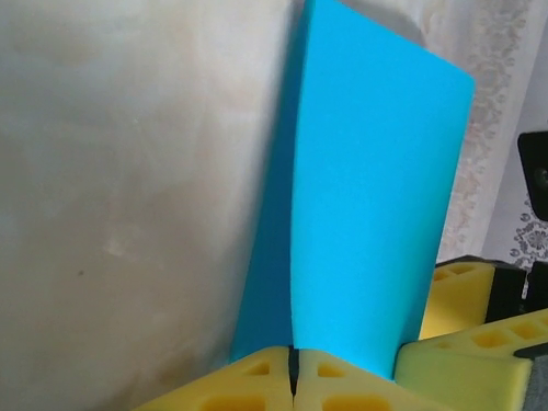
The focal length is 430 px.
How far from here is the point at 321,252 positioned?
0.101 metres

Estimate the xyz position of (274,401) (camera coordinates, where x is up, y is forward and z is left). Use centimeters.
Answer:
(-3.1, 6.8, 0.0)

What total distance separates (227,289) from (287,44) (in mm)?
53

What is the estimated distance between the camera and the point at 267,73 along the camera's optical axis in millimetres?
85

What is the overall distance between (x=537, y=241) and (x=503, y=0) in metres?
0.493

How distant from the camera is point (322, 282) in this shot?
0.337 feet

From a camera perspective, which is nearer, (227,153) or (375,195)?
(227,153)

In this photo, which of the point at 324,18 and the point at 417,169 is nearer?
the point at 324,18

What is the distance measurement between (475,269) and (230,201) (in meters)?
0.145

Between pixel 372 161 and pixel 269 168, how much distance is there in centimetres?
3.0

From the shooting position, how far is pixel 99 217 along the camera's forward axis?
0.201 feet

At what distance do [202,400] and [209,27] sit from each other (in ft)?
0.198

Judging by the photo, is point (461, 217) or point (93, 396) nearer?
point (93, 396)

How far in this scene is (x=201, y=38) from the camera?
6.9 centimetres

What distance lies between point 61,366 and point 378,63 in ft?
0.297

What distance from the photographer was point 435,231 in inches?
5.30

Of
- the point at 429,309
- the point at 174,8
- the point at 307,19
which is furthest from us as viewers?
the point at 429,309

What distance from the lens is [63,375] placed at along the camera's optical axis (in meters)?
0.062

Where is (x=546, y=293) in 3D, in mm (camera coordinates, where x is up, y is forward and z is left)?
(-37, 177, -116)

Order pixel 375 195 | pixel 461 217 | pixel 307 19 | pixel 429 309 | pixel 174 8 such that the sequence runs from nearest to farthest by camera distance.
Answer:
pixel 174 8, pixel 307 19, pixel 375 195, pixel 429 309, pixel 461 217

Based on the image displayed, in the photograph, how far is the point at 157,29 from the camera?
0.201 ft

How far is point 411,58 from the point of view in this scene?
112 mm

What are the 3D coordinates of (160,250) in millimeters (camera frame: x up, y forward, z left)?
(-8, 73, 19)
